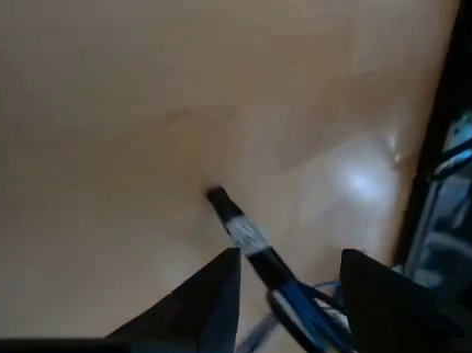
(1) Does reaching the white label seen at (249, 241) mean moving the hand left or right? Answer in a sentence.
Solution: The lateral correction needed for the white label seen at (249, 241) is to the left.
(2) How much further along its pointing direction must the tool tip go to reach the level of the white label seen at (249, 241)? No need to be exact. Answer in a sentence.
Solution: Depth-wise, along the approach, the white label seen at (249, 241) lies in front of the fingers by 3 cm.
